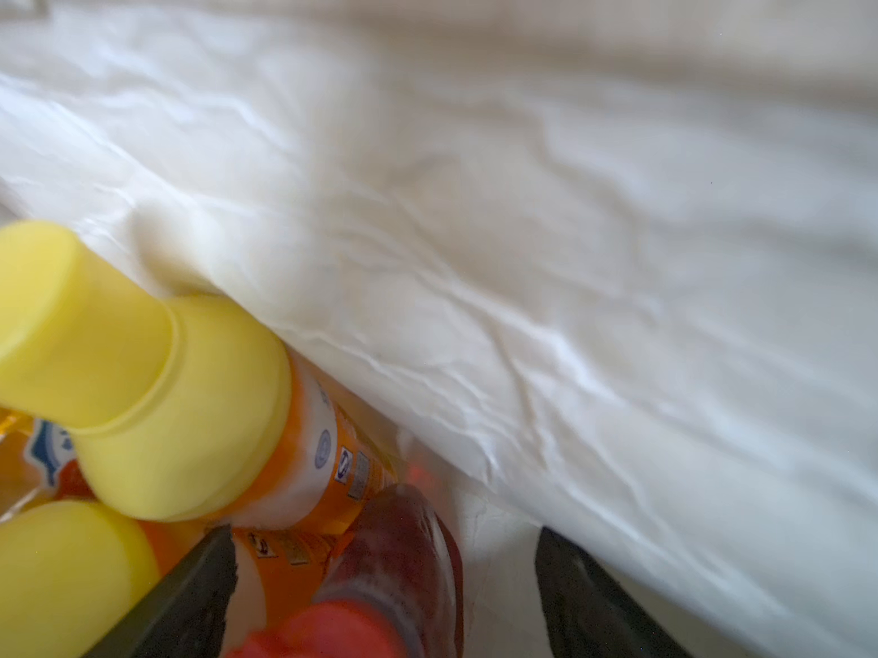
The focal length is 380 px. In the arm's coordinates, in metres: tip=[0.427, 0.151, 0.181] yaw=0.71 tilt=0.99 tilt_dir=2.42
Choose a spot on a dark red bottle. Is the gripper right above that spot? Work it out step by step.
Dark red bottle: pixel (383, 619)
Spot straight below the gripper: (394, 549)
Error right in the image ≈ 0.002 m
Error up in the image ≈ -0.012 m
Image right, in the arm's axes = (cos(yaw), sin(yaw)) = (cos(0.71), sin(0.71)) = (0.758, 0.652)
Image up, in the arm's axes = (-sin(yaw), cos(yaw)) = (-0.652, 0.758)
Move = error right × image right + error up × image up = 0.002 × (0.758, 0.652) + (-0.012) × (-0.652, 0.758) = (0.009, -0.008) m
New position = tip + move = (0.427, 0.151) + (0.009, -0.008) = (0.436, 0.143) m
Distance to move = √(0.009² + (-0.008)²) = 0.012 m
Lined up (within 0.02 m)? 0.012 < 0.02, so yes
